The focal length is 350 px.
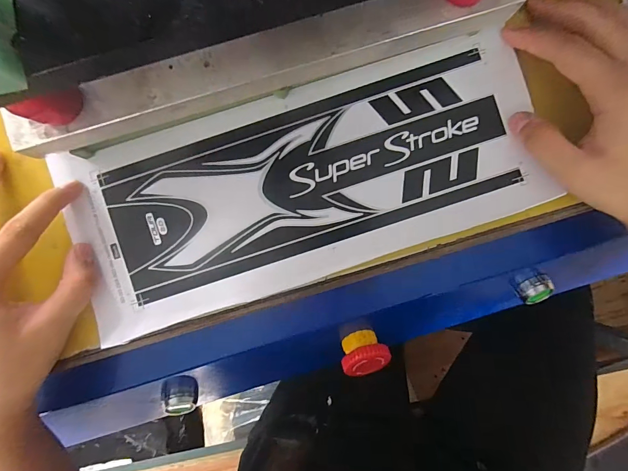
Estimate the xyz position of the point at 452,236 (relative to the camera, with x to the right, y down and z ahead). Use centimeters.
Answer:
(9.5, 0.0, 23.7)

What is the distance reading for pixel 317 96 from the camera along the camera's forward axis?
23.0cm

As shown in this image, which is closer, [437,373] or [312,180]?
[312,180]

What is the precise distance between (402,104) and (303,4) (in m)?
0.11

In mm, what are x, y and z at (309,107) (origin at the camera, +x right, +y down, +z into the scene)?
(-3, -86, 231)

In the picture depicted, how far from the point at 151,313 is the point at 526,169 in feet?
0.87

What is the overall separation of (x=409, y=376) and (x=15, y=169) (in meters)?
0.50

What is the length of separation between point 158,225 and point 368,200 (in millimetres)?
140

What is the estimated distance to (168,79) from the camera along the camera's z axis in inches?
7.60

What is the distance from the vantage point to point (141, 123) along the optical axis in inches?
7.89

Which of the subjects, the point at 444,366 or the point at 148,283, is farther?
the point at 444,366

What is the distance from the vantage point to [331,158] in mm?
232

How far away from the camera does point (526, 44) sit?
222mm

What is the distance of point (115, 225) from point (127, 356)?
0.517 feet

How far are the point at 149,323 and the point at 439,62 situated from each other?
0.845ft

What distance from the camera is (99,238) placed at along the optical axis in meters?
0.23

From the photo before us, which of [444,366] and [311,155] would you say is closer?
[311,155]

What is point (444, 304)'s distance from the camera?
1.027 feet

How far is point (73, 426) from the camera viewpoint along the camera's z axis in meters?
0.29

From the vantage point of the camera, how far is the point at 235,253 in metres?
0.23

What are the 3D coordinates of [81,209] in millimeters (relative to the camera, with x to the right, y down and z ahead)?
(-151, -17, 225)
